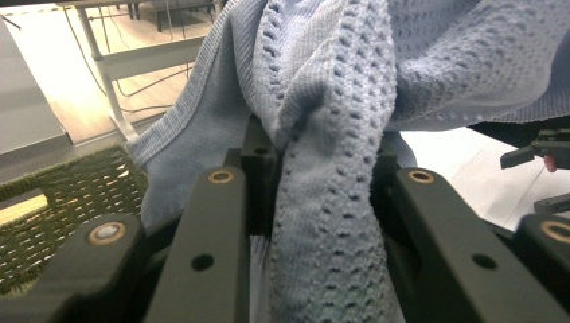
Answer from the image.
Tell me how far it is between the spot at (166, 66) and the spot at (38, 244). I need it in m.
1.63 m
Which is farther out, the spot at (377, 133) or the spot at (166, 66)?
the spot at (166, 66)
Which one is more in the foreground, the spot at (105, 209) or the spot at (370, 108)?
the spot at (370, 108)
